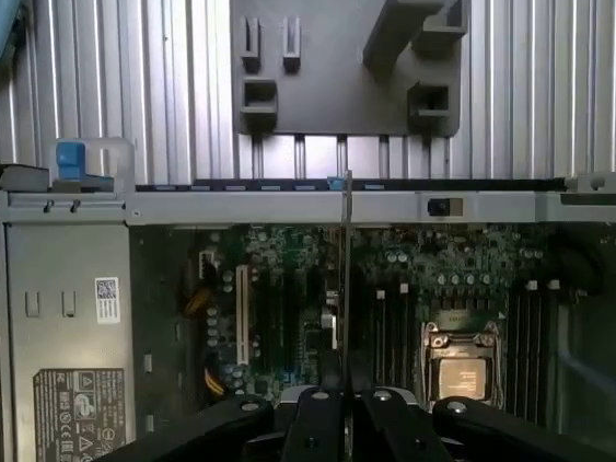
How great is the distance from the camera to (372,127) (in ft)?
1.298

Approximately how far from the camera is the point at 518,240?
39.0 cm

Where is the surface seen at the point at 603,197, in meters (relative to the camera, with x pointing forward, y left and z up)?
(0.253, -0.176, 0.020)

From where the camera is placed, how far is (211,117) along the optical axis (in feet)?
1.295

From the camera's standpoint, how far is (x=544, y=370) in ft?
1.297

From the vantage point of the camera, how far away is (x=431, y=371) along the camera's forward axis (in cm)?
38.9

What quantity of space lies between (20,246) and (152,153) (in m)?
0.181

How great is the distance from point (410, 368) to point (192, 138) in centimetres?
29.0

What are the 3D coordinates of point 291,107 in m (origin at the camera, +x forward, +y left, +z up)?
(0.392, 0.015, 0.112)

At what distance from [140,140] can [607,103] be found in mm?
442

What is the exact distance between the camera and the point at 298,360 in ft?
1.273

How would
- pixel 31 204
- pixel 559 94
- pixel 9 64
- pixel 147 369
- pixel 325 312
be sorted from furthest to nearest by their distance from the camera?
1. pixel 559 94
2. pixel 9 64
3. pixel 325 312
4. pixel 147 369
5. pixel 31 204

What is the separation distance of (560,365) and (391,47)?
0.322m

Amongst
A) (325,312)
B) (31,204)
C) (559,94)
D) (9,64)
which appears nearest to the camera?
(31,204)

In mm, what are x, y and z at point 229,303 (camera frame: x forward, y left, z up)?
(383, 70, -65)

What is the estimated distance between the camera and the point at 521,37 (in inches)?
15.79

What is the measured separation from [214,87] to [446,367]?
0.331 m

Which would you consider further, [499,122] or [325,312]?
[499,122]

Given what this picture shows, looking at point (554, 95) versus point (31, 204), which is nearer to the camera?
point (31, 204)

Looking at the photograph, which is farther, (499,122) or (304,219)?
(499,122)

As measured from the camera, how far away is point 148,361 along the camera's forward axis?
0.862ft

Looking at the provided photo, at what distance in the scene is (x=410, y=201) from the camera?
234mm

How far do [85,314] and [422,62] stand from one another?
34.0cm
